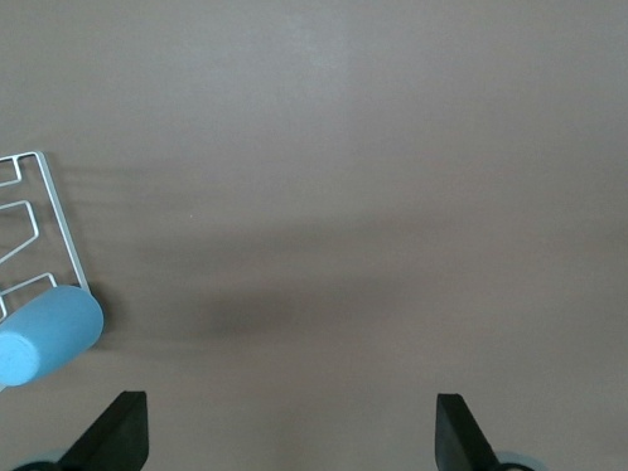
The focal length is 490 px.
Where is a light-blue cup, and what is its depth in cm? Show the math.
Pixel: (59, 324)
Edges: (21, 307), (60, 366)
Span in pixels = sqrt((60 - 21)^2 + (366 - 307)^2) = 71 px
Physical span ≈ 7.0 cm
Depth = focal length * physical span / span in pixels = 490 * 7.0 / 71 = 48.3 cm
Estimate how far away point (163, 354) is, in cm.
61.1
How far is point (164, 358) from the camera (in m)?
0.612
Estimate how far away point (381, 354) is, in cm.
63.1
